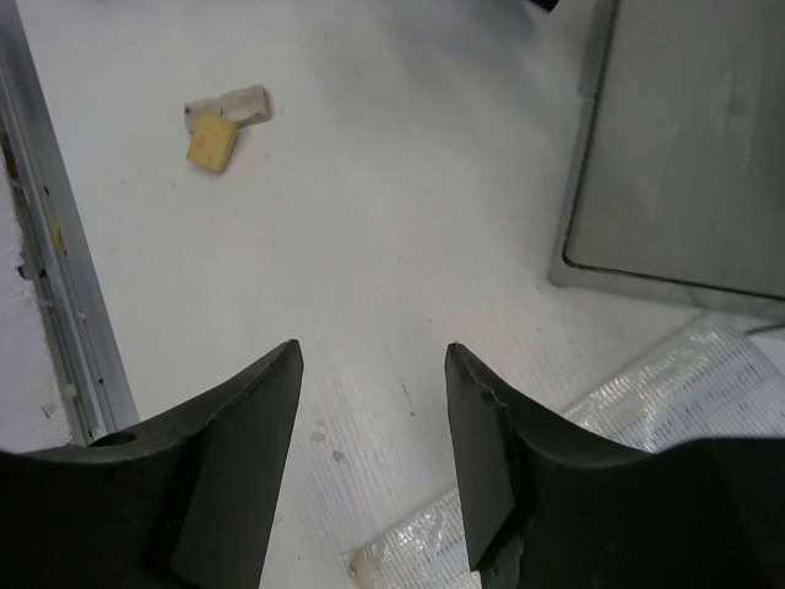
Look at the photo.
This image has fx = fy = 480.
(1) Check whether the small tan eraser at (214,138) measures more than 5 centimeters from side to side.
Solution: No
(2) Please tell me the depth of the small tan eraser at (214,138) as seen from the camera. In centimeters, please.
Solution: Around 29.4 centimeters
